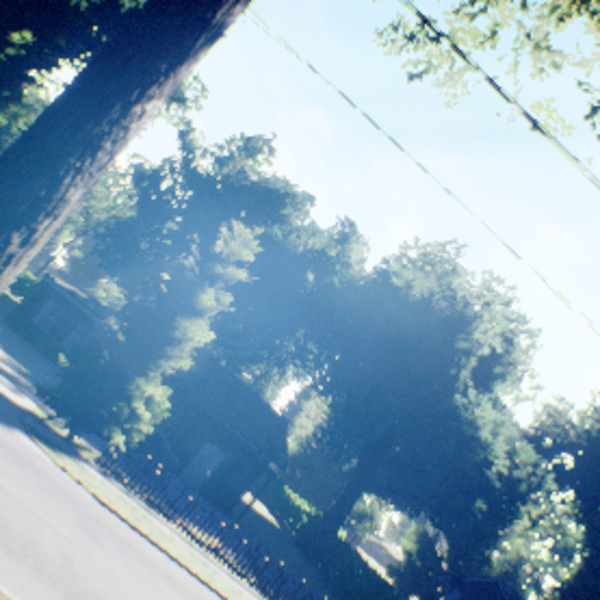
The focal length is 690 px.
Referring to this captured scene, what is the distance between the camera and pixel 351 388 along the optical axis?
44063 millimetres

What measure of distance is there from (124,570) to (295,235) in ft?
156

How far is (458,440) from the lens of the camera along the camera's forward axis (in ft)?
126

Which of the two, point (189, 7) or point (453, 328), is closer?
point (189, 7)

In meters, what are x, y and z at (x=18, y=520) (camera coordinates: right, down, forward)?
(-5.12, 4.02, 12.99)

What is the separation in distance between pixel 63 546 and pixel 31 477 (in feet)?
9.73

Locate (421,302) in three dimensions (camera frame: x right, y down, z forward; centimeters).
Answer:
(789, 9, 4447)

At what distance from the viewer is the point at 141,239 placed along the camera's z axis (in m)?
68.0

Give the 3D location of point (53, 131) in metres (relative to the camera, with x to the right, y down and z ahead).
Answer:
(-1.52, -1.05, 4.31)

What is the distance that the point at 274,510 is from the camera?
201ft

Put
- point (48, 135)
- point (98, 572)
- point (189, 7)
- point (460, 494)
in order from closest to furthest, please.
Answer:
point (48, 135)
point (189, 7)
point (98, 572)
point (460, 494)

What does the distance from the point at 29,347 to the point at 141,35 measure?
34738 mm

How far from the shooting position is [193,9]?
459 centimetres

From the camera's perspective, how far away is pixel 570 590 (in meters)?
72.4

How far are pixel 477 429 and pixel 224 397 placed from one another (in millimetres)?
13868

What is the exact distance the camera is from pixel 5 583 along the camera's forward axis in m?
10.4

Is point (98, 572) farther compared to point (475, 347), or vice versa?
point (475, 347)

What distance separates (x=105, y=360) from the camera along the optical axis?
22983 millimetres

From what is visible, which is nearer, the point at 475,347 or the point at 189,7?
the point at 189,7

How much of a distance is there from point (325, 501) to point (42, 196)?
7388 centimetres

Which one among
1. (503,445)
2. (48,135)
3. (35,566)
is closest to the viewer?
(48,135)

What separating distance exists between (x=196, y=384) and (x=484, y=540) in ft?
140

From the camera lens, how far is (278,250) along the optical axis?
5551 centimetres
